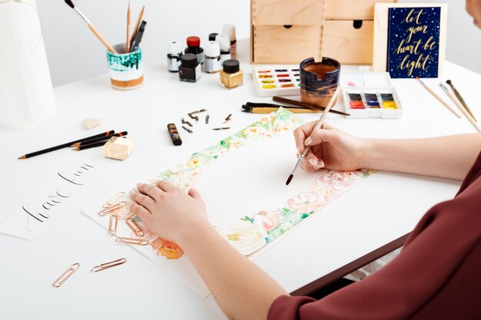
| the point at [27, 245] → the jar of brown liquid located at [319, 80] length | 54.8 cm. |
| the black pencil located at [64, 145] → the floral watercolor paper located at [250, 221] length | 34.4 cm. |
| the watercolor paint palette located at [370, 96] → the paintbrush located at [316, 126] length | 20.0 cm. |
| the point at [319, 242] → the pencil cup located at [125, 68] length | 51.6 cm. |
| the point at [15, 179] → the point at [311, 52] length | 61.2 cm. |
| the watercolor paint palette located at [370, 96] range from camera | 137.7 cm. |
